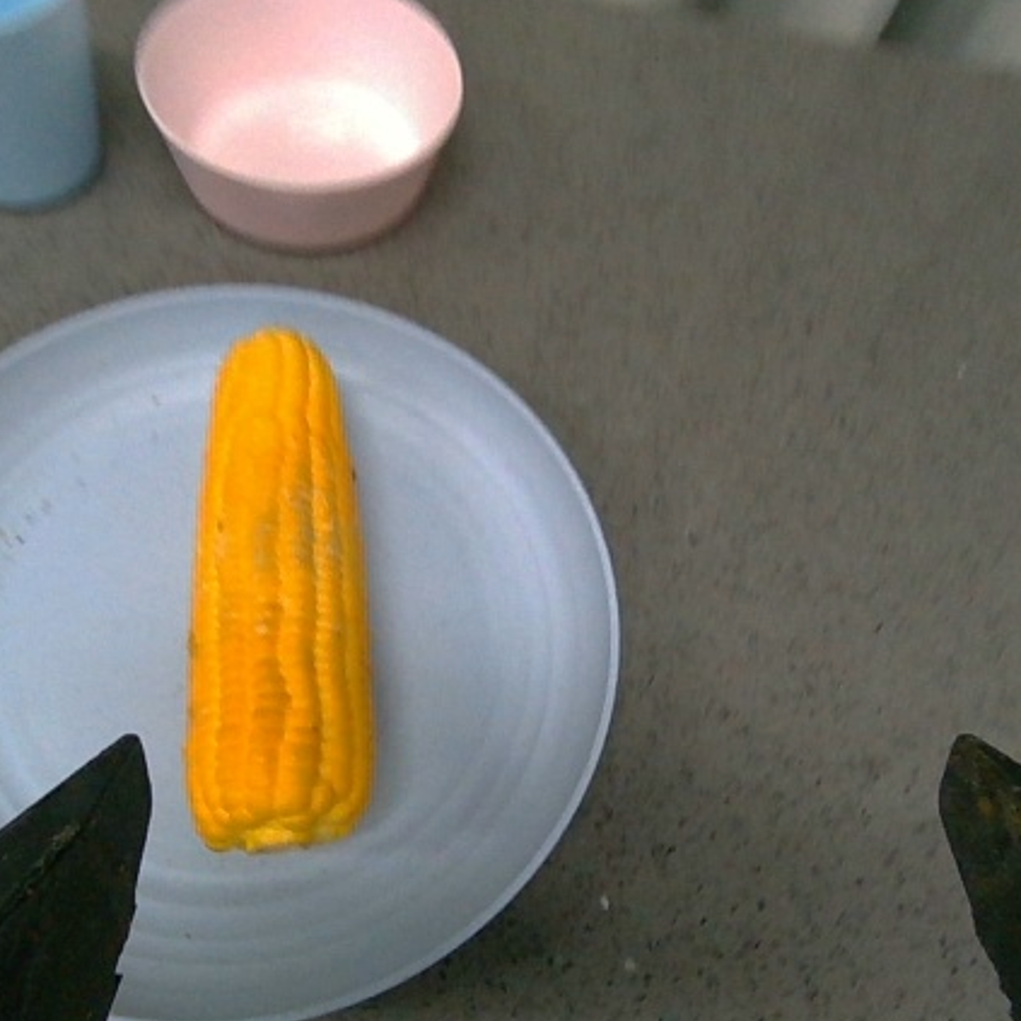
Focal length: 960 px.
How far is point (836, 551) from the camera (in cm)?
34.2
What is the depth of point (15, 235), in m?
0.368
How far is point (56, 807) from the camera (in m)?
0.086
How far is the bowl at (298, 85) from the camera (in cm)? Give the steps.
True size: about 12.4 cm
Edges: (143, 27), (433, 166)
Apparent size = sqrt((433 - 143)^2 + (166 - 27)^2) = 322 px
Depth = focal length * true size / apparent size = 960 * 12.4 / 322 = 37.0 cm
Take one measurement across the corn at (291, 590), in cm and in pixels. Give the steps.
True size: about 4.7 cm
Edges: (194, 590), (365, 590)
Apparent size = 365 - 194 = 171 px
